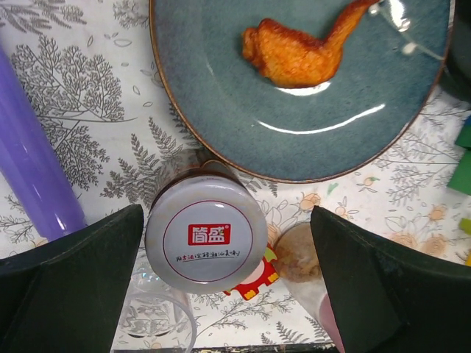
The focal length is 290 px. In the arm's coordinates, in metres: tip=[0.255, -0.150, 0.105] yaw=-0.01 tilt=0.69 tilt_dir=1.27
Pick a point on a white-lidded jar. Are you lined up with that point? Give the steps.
White-lidded jar: pixel (206, 236)
Going straight down, the gripper lands at: (227, 214)
Gap right in the picture ≈ -0.012 m
Gap up in the picture ≈ -0.007 m
Picture right, in the arm's axes = (cos(yaw), sin(yaw)) = (cos(-0.01), sin(-0.01)) = (1.000, -0.010)
Picture up, in the arm's axes = (-sin(yaw), cos(yaw)) = (0.010, 1.000)
Move = gap right · picture right + gap up · picture up = -0.012 · (1.000, -0.010) + (-0.007) · (0.010, 1.000) = (-0.012, -0.007) m
Target = tip + move = (0.255, -0.150) + (-0.012, -0.007) = (0.243, -0.157) m
Distance to move = √((-0.012)² + (-0.007)²) = 0.014 m
Lined up (within 0.02 m)? 0.014 < 0.02, so yes
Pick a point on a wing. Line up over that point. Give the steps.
Wing: pixel (294, 51)
Going straight down, the gripper lands at: (227, 214)
Gap right in the picture ≈ 0.056 m
Gap up in the picture ≈ 0.091 m
Picture right, in the arm's axes = (cos(yaw), sin(yaw)) = (cos(-0.01), sin(-0.01)) = (1.000, -0.010)
Picture up, in the arm's axes = (-sin(yaw), cos(yaw)) = (0.010, 1.000)
Move = gap right · picture right + gap up · picture up = 0.056 · (1.000, -0.010) + 0.091 · (0.010, 1.000) = (0.057, 0.090) m
Target = tip + move = (0.255, -0.150) + (0.057, 0.090) = (0.312, -0.060) m
Distance to move = √(0.057² + 0.090²) = 0.107 m
Lined up to begin with (within 0.02 m)? 0.107 ≥ 0.02, so no
